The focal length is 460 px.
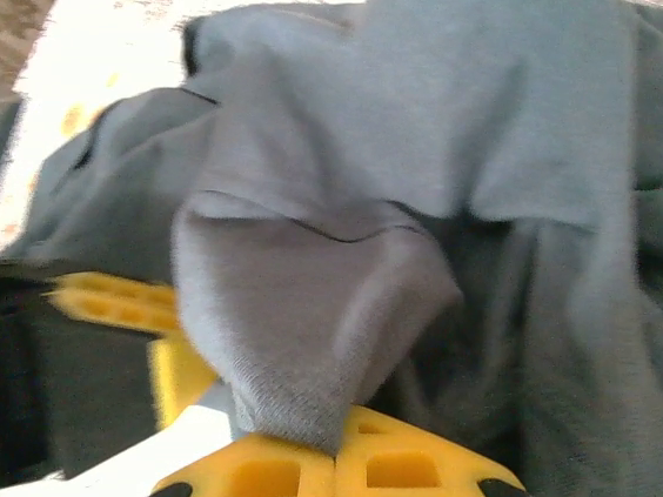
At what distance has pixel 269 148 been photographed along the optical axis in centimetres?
14.5

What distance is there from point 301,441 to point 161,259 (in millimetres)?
180

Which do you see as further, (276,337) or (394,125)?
(394,125)

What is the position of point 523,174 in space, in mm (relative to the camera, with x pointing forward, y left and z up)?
(131, -55, 21)

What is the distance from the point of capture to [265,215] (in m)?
0.14

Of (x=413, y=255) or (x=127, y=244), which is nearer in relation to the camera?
(x=413, y=255)

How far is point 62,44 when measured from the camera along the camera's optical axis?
0.46 m

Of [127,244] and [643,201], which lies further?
[127,244]

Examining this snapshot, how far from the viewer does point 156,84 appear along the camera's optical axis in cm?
35.6

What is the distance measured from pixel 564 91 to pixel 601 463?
0.09 m

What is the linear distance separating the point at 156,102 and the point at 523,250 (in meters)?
0.24

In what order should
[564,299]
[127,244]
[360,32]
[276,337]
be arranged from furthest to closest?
[127,244] > [360,32] > [564,299] > [276,337]

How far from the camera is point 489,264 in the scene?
141 mm

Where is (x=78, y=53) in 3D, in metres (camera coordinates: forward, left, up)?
(0.437, 0.244, 0.188)

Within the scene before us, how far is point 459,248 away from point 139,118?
0.22m

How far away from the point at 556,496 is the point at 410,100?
0.11 meters

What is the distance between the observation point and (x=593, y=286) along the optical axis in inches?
4.40

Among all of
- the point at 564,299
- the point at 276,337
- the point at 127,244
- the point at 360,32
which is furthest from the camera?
the point at 127,244

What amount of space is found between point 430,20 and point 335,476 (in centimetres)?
12.4

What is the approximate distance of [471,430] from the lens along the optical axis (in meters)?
0.12

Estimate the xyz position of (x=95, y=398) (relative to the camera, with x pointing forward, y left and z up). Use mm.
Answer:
(142, 74, -47)

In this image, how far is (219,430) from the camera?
23.5 centimetres

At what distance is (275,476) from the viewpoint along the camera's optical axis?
0.236 feet
